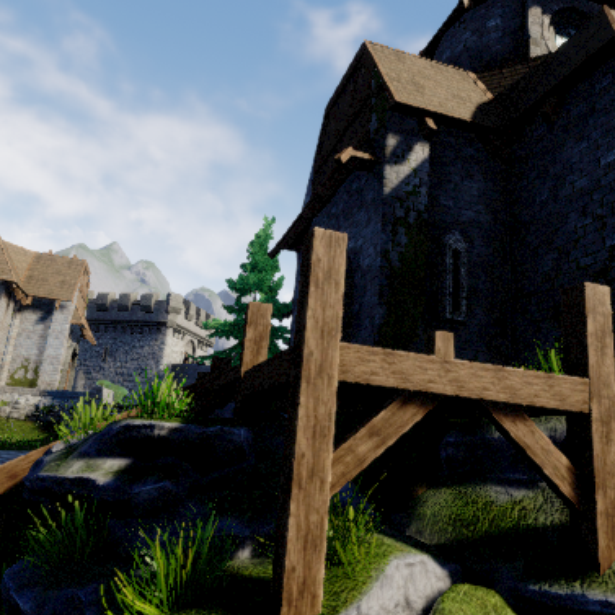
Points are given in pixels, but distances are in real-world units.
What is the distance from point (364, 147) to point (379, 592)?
8.84m

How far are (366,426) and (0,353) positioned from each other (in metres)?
29.7

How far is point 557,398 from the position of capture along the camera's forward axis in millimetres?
5172

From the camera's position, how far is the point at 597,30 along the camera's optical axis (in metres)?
10.3

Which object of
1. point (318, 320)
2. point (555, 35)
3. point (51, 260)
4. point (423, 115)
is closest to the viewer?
point (318, 320)

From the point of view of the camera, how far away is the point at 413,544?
5404mm

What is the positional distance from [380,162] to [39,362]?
26.2 metres

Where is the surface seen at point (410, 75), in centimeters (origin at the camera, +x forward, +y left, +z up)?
(1217, -239, 542)

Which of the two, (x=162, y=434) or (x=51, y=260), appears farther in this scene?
(x=51, y=260)

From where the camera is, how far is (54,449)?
8.18m

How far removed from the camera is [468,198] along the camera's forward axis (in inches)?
442

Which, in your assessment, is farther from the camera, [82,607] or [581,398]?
[581,398]

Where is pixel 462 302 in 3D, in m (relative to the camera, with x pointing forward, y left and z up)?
(10.49, -3.09, 0.10)

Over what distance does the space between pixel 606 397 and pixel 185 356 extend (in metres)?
53.6

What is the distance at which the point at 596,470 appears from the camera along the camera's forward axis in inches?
201

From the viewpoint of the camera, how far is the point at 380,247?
10107mm

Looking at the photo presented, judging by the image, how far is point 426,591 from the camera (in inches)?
194

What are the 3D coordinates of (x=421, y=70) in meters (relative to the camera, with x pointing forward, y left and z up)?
(12.84, -2.81, 5.83)

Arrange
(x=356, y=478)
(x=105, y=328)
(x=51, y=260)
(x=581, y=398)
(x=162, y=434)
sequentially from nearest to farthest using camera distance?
(x=581, y=398), (x=162, y=434), (x=356, y=478), (x=51, y=260), (x=105, y=328)

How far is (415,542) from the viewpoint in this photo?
18.1 feet

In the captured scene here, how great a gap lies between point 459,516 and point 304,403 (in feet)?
9.46

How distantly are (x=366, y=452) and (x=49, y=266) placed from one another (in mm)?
32088

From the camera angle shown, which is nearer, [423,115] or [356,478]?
[356,478]
